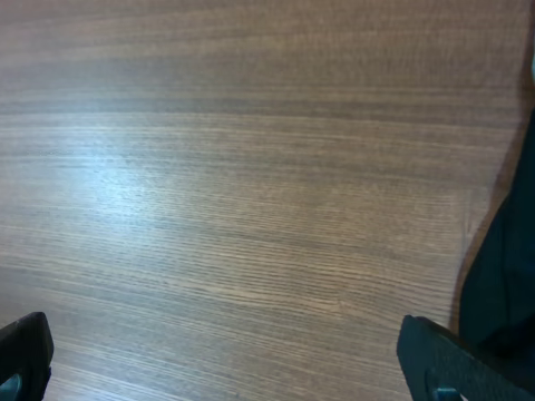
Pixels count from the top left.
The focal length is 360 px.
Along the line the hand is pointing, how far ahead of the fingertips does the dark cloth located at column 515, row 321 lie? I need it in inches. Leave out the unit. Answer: 3.9
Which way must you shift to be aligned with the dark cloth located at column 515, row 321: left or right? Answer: right
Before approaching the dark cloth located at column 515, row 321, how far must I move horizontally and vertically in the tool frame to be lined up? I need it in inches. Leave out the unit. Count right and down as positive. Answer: [6.8, 3.5]
